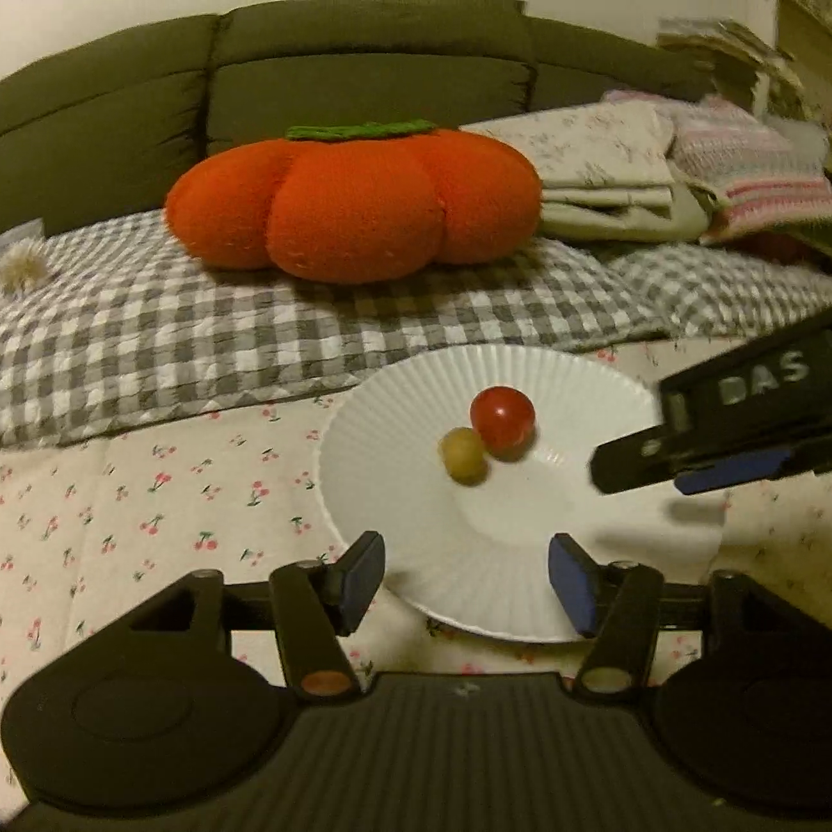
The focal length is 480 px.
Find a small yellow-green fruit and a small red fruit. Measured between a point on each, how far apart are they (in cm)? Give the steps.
Small yellow-green fruit: at (464, 453), depth ≈ 25.6 cm
Small red fruit: at (502, 413), depth ≈ 26.3 cm
Difference across the image ≈ 3.0 cm
Depth difference = 26.3 − 25.6 = 0.7 cm
Distance = √(difference across the image² + depth difference²) = √(3.0² + 0.7²) = 3.1 cm
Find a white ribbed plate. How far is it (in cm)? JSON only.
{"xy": [396, 410], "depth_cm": 27.3}
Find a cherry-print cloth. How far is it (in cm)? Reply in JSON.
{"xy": [121, 512], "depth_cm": 22.8}
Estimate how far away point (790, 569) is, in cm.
22.6
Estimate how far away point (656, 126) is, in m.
0.529
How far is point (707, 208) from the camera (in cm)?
51.6
